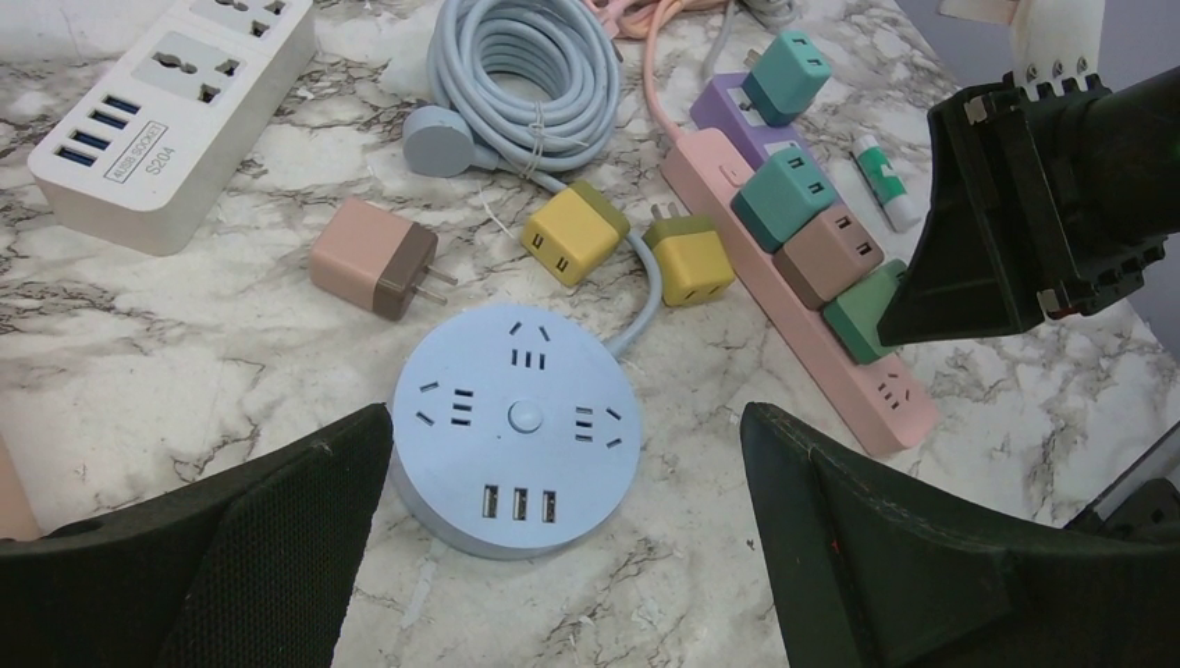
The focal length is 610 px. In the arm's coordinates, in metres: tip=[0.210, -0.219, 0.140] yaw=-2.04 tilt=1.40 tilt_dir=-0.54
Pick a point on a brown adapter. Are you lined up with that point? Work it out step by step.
Brown adapter: pixel (375, 249)
Where the gripper would land if lowered vertically: (478, 509)
Offset right in the image ≈ -0.055 m
Offset up in the image ≈ 0.109 m
Image right, in the arm's axes = (cos(yaw), sin(yaw)) = (cos(-2.04), sin(-2.04)) = (-0.452, -0.892)
Image up, in the arm's axes = (-sin(yaw), cos(yaw)) = (0.892, -0.452)
Move = offset right × image right + offset up × image up = -0.055 × (-0.452, -0.892) + 0.109 × (0.892, -0.452) = (0.122, 0.000) m
New position = tip + move = (0.210, -0.219) + (0.122, 0.000) = (0.332, -0.219) m
Length of the move = √(0.122² + 0.000²) = 0.122 m
Lined up (within 0.02 m)? 0.122 ≥ 0.02, so no
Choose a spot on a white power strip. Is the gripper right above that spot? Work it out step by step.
White power strip: pixel (132, 166)
Where the gripper would land if lowered vertically: (478, 509)
Offset right in the image ≈ -0.150 m
Offset up in the image ≈ 0.121 m
Image right, in the arm's axes = (cos(yaw), sin(yaw)) = (cos(-2.04), sin(-2.04)) = (-0.452, -0.892)
Image up, in the arm's axes = (-sin(yaw), cos(yaw)) = (0.892, -0.452)
Move = offset right × image right + offset up × image up = -0.150 × (-0.452, -0.892) + 0.121 × (0.892, -0.452) = (0.176, 0.079) m
New position = tip + move = (0.210, -0.219) + (0.176, 0.079) = (0.386, -0.140) m
Length of the move = √(0.176² + 0.079²) = 0.193 m
Lined up (within 0.02 m)? 0.193 ≥ 0.02, so no
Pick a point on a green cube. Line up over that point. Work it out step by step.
Green cube: pixel (853, 313)
Where the gripper would land if lowered vertically: (478, 509)
Offset right in the image ≈ 0.188 m
Offset up in the image ≈ 0.113 m
Image right, in the arm's axes = (cos(yaw), sin(yaw)) = (cos(-2.04), sin(-2.04)) = (-0.452, -0.892)
Image up, in the arm's axes = (-sin(yaw), cos(yaw)) = (0.892, -0.452)
Move = offset right × image right + offset up × image up = 0.188 × (-0.452, -0.892) + 0.113 × (0.892, -0.452) = (0.016, -0.219) m
New position = tip + move = (0.210, -0.219) + (0.016, -0.219) = (0.226, -0.438) m
Length of the move = √(0.016² + (-0.219)²) = 0.220 m
Lined up before moving (within 0.02 m)? 0.220 ≥ 0.02, so no
